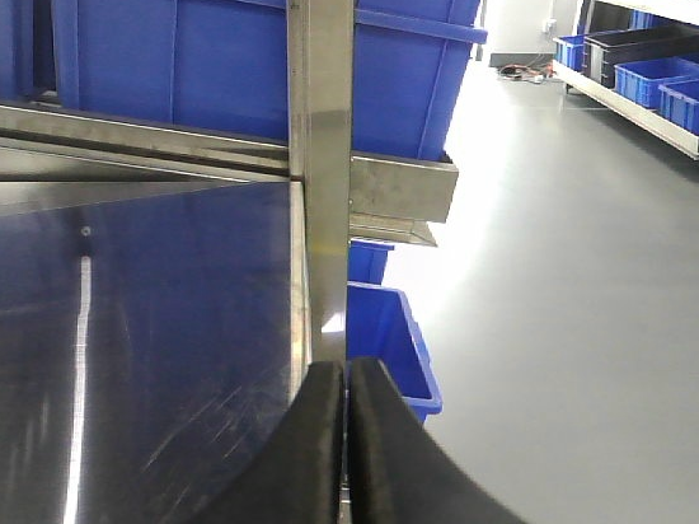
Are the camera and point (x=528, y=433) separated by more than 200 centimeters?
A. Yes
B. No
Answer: B
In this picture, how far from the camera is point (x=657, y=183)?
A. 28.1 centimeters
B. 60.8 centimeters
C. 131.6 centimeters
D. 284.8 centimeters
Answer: D
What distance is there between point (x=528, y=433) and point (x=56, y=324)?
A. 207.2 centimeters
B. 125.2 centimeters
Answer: B
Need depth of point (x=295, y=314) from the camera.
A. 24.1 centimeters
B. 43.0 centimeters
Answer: B
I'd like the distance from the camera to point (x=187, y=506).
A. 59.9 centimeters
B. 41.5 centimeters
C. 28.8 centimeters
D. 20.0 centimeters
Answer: C
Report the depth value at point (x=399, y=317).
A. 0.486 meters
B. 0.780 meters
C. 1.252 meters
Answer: C
